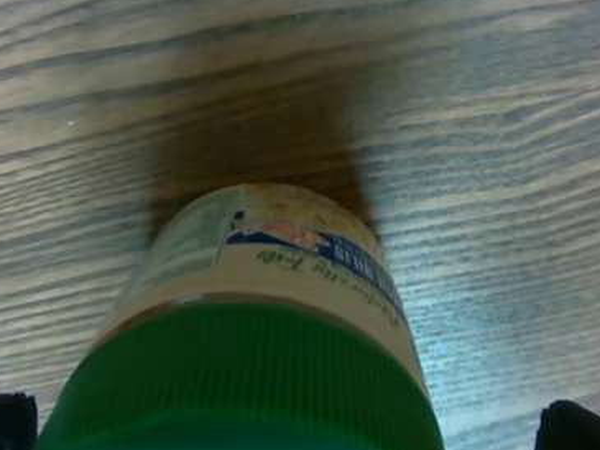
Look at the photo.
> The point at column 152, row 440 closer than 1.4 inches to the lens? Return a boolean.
false
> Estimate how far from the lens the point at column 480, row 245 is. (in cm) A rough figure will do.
around 14 centimetres
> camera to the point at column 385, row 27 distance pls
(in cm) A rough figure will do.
around 12 centimetres
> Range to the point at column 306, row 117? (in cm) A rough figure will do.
around 13 centimetres
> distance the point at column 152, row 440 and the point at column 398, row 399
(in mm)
around 35 millimetres
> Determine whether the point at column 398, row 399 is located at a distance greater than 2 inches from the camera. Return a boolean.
true
